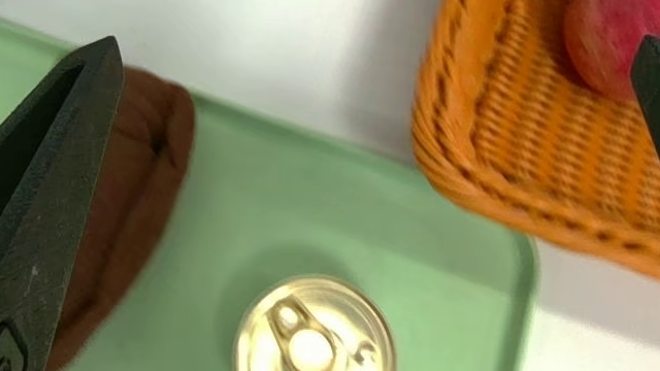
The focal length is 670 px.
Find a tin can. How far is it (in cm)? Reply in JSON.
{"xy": [314, 348], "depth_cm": 27.3}
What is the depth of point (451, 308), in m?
0.318
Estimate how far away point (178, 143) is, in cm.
29.9
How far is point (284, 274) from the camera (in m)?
0.319
